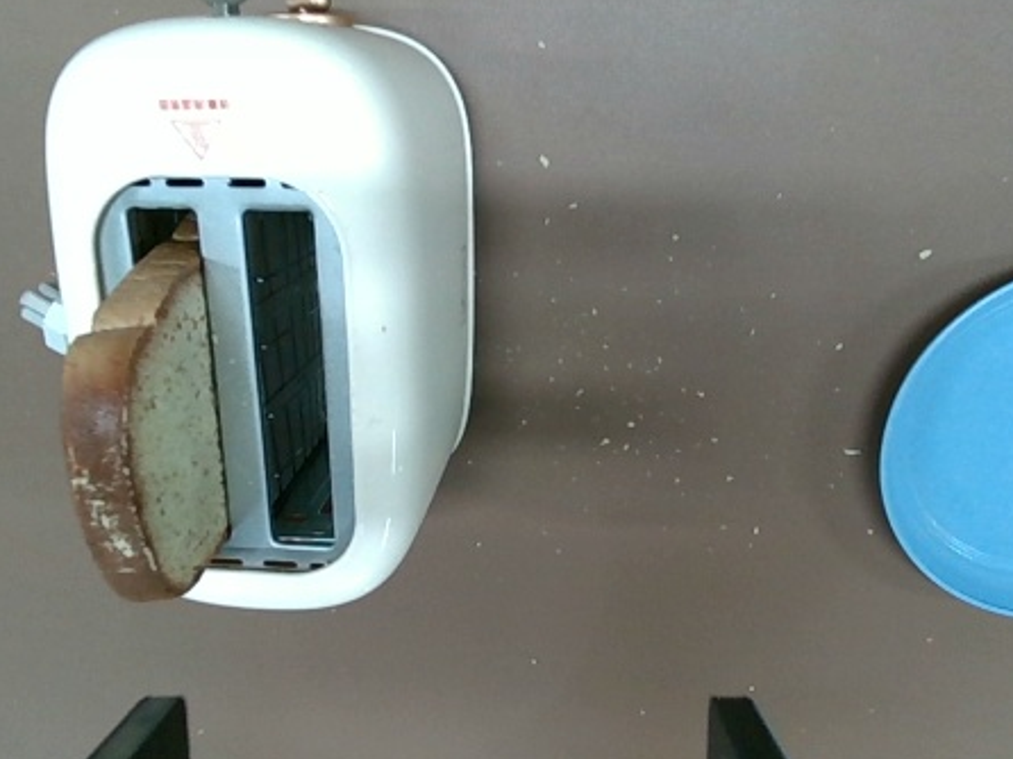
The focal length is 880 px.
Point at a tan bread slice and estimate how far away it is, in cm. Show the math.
Location: (139, 396)
Edge pixels: (125, 277), (158, 598)
Size in pixels = sqrt((158 - 125)**2 + (598 - 277)**2) = 323 px
Actual size ~ 10.3 cm
Distance = focal length * actual size / size in pixels = 880 * 10.3 / 323 = 28.1 cm
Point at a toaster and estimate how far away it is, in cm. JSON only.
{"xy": [305, 128], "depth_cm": 28.6}
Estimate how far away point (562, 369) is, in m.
0.477
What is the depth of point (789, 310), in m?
0.456
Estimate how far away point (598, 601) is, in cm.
52.3
